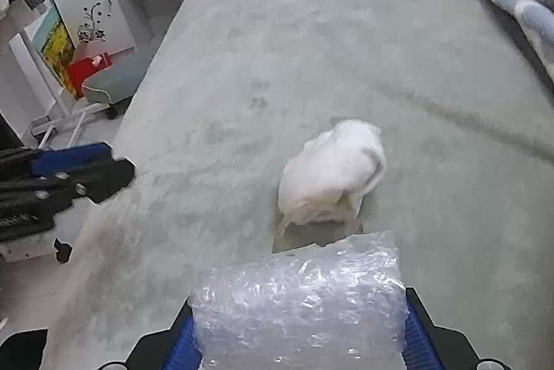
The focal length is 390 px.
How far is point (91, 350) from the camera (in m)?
0.212
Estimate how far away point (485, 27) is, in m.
0.431
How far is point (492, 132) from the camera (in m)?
0.287
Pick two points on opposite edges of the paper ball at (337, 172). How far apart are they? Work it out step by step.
True size ≈ 6.8 cm
Endpoints: (280, 182), (385, 165)
Apparent size = √((385 - 280)² + (182 - 165)²) = 106 px
